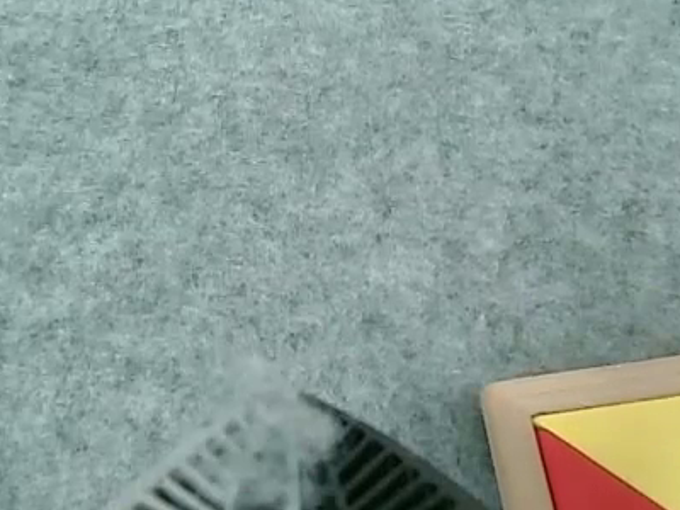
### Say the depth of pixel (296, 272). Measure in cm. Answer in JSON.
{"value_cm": 19.6}

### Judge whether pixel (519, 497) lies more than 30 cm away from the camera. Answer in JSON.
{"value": false}

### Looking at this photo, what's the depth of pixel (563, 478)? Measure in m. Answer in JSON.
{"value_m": 0.163}

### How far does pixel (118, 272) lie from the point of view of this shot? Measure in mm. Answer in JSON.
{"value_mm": 195}

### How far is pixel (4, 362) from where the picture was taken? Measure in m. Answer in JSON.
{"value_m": 0.183}

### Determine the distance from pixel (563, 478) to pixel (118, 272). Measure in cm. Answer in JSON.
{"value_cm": 11.6}

